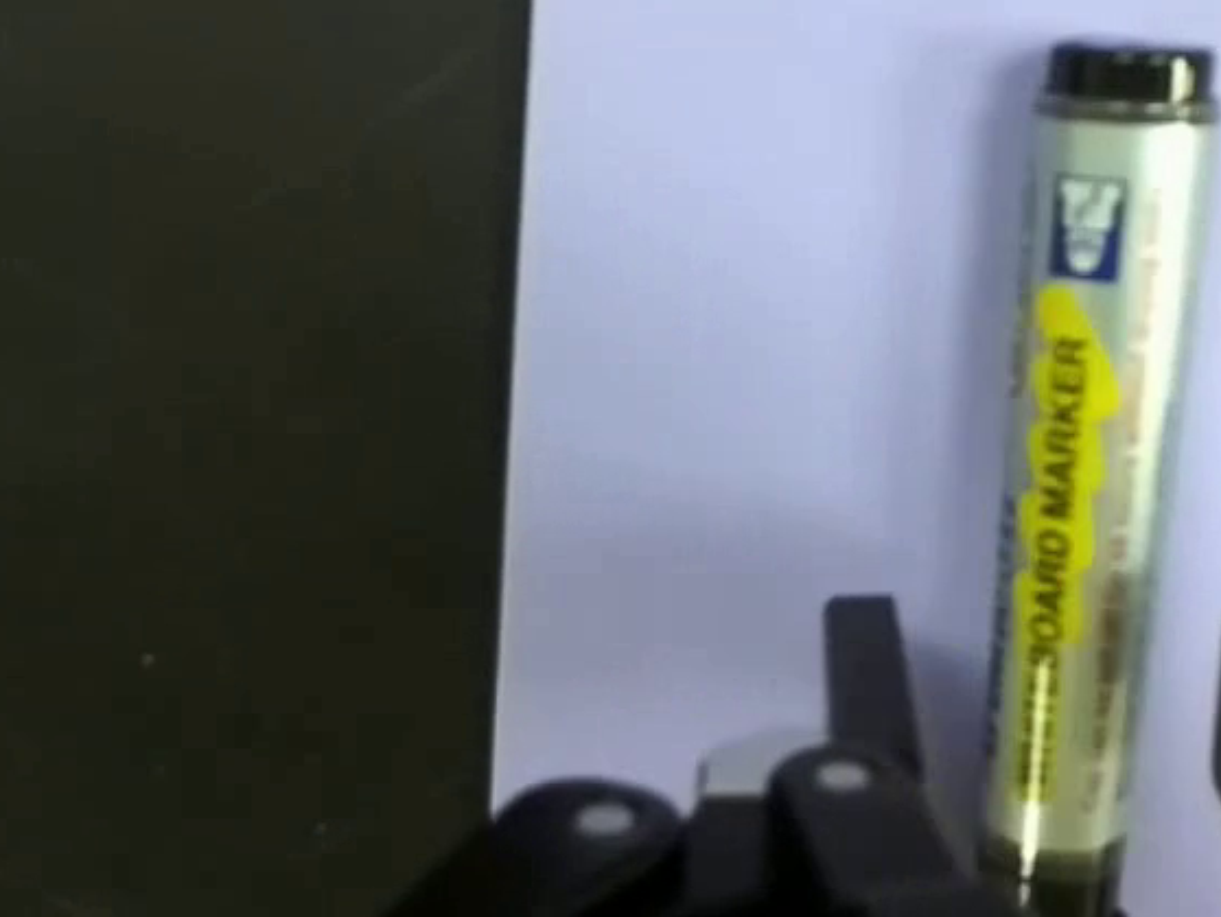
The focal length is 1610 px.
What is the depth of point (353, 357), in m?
0.175
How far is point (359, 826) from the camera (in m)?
0.195
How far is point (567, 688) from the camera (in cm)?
19.1
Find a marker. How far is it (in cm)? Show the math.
Position in the image: (1121, 163)
Opposite edges: (1004, 513), (1158, 529)
Apparent size = sqrt((1158 - 1004)**2 + (529 - 513)**2) = 155 px
Actual size ~ 1.7 cm
Depth = focal length * actual size / apparent size = 1610 * 1.7 / 155 = 17.7 cm
